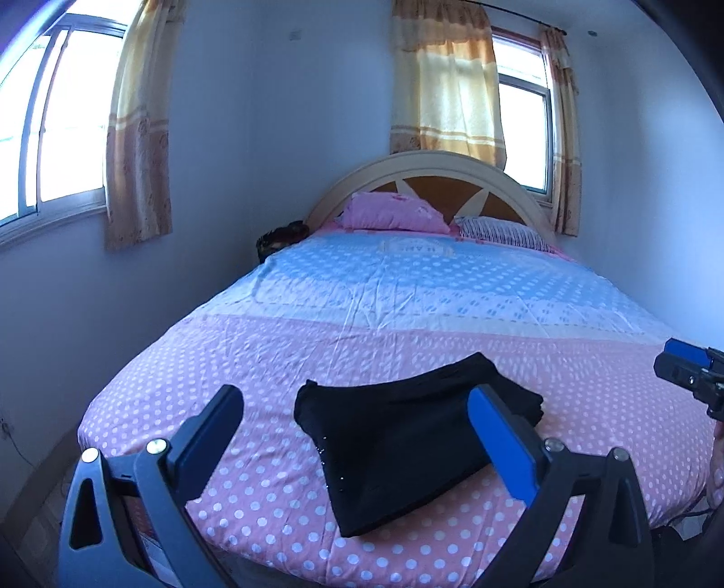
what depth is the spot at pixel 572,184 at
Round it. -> roughly 1.4m
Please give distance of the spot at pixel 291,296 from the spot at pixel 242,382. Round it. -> roughly 0.3m
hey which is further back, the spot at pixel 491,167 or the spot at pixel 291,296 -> the spot at pixel 491,167
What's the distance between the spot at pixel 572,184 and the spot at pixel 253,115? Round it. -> roughly 2.5m
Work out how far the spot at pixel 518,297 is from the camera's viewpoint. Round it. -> roughly 0.7m
